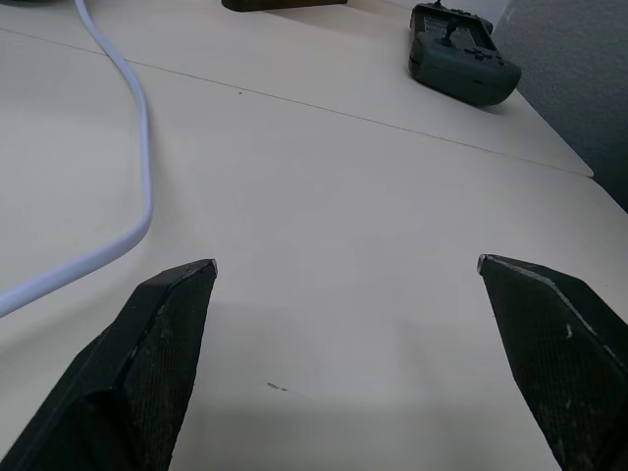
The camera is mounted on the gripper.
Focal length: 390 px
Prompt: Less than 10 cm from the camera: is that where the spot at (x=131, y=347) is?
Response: Yep.

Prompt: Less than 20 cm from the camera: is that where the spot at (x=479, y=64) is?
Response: Nope.

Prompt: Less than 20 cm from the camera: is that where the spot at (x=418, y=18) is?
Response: Nope.

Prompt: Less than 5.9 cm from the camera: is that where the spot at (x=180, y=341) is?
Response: Nope.

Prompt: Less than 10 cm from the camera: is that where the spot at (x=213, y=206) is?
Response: Nope.

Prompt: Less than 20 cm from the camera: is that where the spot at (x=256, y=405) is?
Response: Yep.

